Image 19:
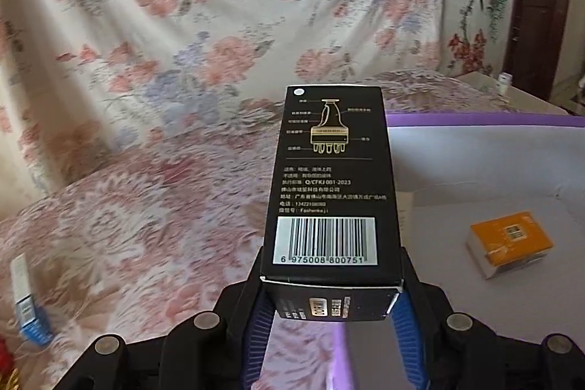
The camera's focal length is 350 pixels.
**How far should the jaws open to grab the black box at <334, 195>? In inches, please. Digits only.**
1.5

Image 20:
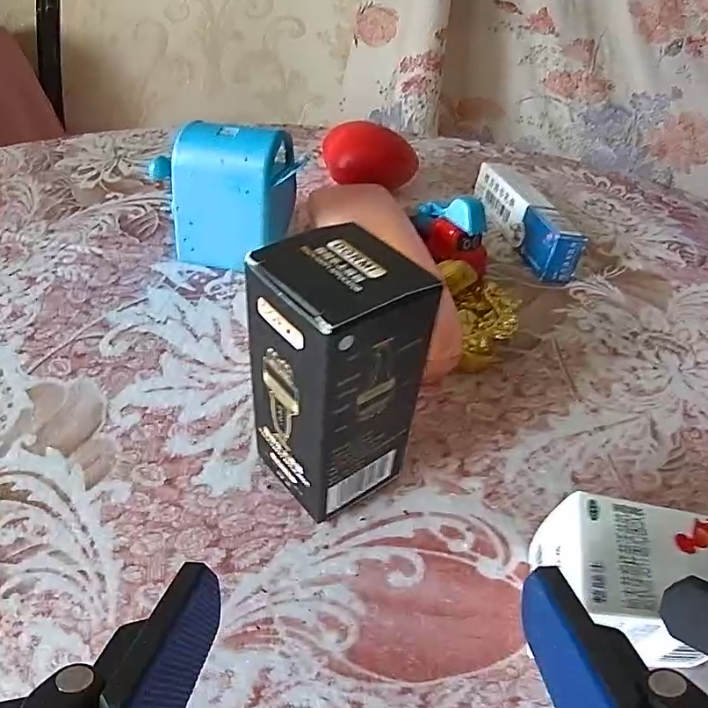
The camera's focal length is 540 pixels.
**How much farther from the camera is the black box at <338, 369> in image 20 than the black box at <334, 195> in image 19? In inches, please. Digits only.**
1.1

